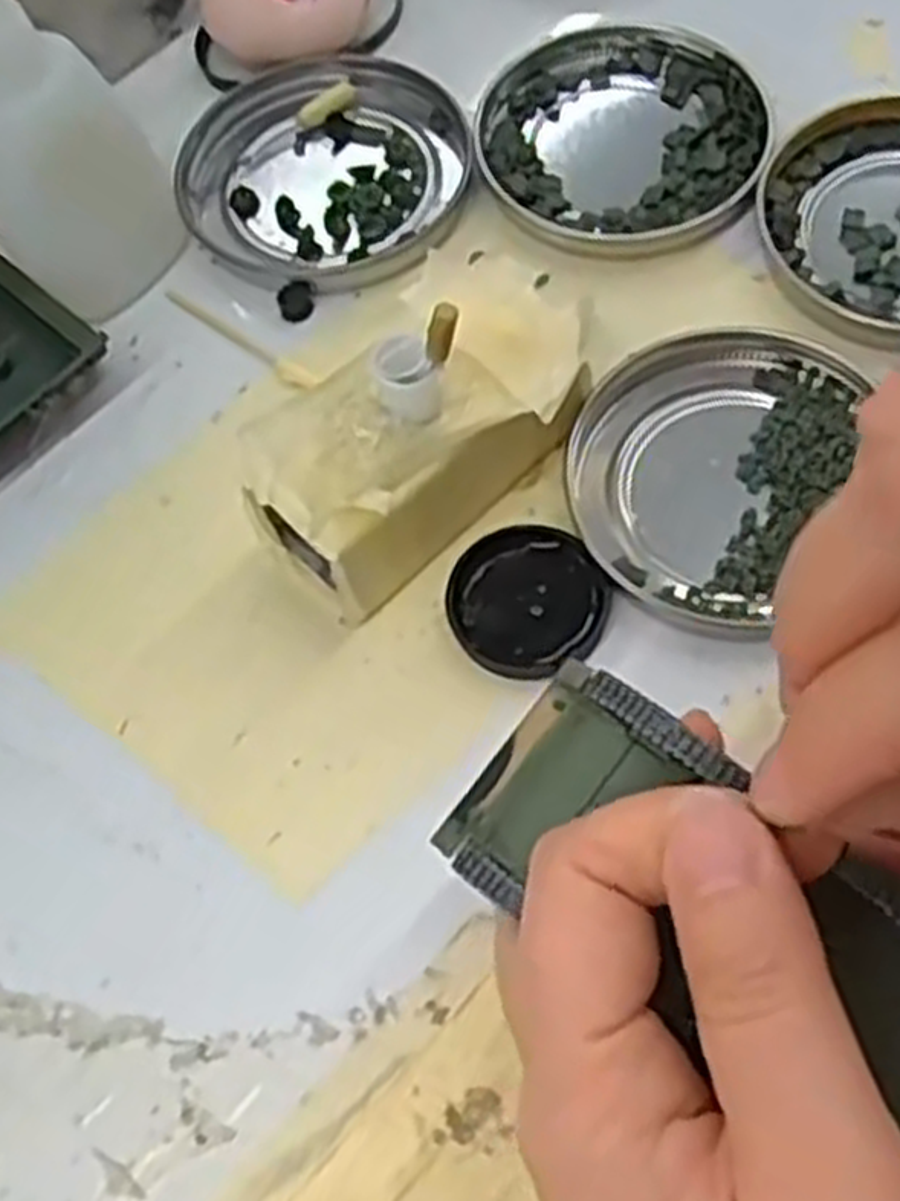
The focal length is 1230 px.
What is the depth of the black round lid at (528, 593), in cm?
27.7
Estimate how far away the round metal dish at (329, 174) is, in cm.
33.9
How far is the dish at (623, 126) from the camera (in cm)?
33.8
